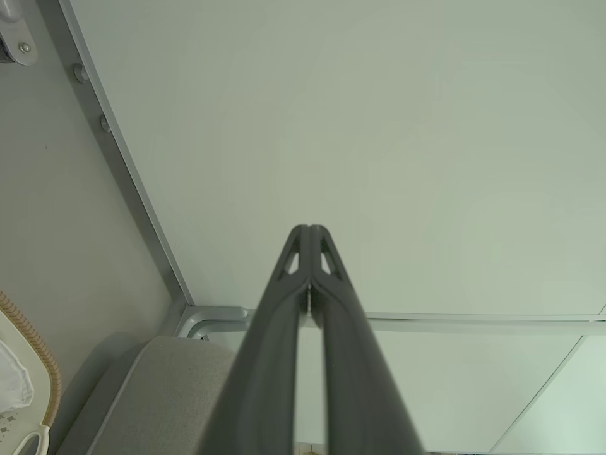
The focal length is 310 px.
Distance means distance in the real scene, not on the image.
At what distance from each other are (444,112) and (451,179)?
13.6 centimetres

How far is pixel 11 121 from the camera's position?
0.455m

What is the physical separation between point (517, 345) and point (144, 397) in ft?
3.245

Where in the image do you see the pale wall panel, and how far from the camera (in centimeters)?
(401,158), 58.3 centimeters

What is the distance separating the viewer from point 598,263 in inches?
27.04

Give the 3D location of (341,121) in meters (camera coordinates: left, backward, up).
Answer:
(-0.071, -0.550, 0.193)

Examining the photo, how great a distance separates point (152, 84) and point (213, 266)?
0.450 metres

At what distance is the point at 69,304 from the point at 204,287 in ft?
1.088

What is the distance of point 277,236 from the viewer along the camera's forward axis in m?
0.722

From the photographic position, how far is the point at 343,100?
52.8 cm

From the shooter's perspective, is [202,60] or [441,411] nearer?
[202,60]

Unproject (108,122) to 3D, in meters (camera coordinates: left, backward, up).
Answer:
(0.380, -0.584, 0.205)

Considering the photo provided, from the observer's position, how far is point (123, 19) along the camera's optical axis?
47.3cm

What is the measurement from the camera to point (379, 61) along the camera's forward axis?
48.6 cm

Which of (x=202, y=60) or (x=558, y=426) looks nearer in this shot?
(x=202, y=60)

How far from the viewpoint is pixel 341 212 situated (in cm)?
66.9

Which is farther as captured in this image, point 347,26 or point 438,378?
point 438,378

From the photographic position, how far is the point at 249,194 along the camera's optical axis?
660 millimetres
